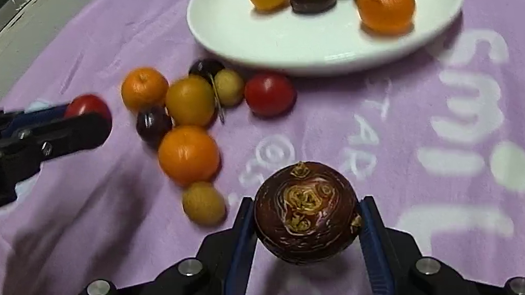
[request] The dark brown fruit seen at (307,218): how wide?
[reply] About 3.7 cm across.
